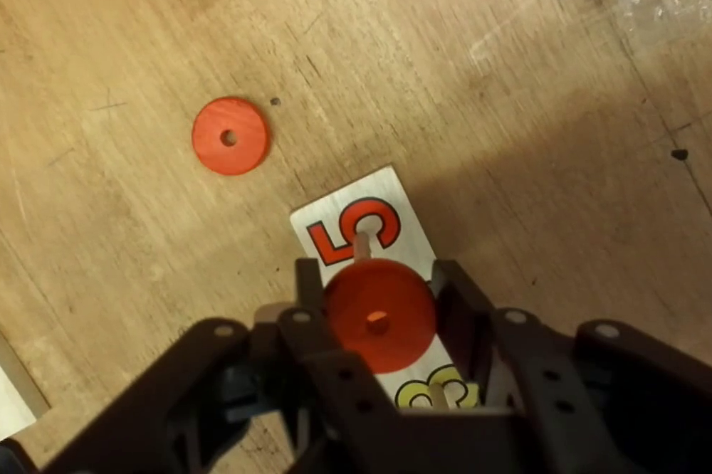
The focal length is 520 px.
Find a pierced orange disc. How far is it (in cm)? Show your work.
Pixel: (228, 127)
Opposite edges: (210, 103), (250, 170)
Size in pixels = sqrt((250 - 210)**2 + (170 - 103)**2) = 78 px
Physical size ~ 3.6 cm
Distance = focal length * physical size / size in pixels = 520 * 3.6 / 78 = 24.0 cm
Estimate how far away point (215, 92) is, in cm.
25.1
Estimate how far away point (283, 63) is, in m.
0.244
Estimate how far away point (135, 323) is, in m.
0.281
